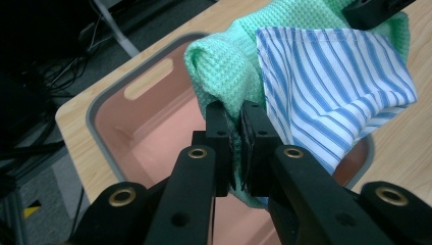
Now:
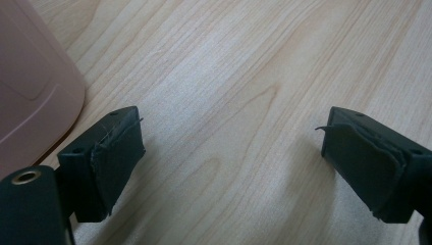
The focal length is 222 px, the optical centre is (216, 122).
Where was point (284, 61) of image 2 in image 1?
out of view
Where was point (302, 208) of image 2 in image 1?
out of view
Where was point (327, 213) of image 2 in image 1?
out of view
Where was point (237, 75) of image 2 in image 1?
[408, 170]
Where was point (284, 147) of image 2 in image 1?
out of view
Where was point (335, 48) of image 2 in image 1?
out of view
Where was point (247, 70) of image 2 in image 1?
[413, 168]
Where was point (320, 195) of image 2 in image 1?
out of view
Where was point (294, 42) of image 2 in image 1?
out of view
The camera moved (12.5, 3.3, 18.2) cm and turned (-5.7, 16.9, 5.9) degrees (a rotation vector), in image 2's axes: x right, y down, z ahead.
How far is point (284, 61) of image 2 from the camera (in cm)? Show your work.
Match in image 1: out of view, so can't triangulate
Depth ≈ 12.1 cm
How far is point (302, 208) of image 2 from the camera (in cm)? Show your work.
Match in image 1: out of view, so can't triangulate
Depth ≈ 9.0 cm
